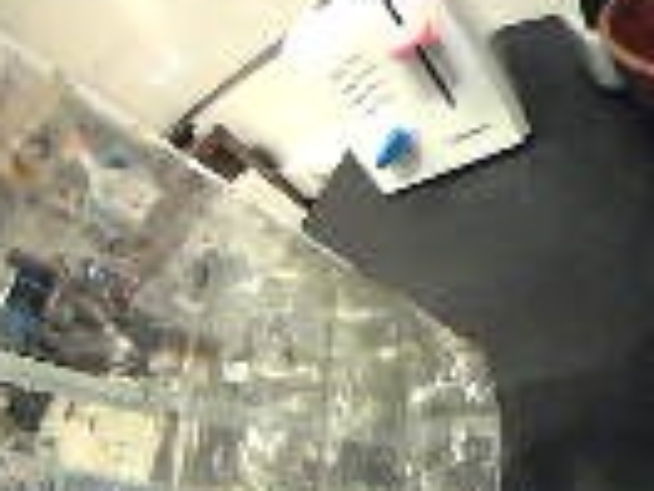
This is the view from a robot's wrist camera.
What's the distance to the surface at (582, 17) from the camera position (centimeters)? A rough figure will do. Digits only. 25
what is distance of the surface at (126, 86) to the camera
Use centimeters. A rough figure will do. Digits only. 121
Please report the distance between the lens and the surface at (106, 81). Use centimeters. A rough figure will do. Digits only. 123
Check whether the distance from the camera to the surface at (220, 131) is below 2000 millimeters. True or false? true
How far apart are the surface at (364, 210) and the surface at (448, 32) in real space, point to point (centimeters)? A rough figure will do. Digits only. 22
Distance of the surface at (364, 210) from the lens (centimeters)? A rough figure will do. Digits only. 42
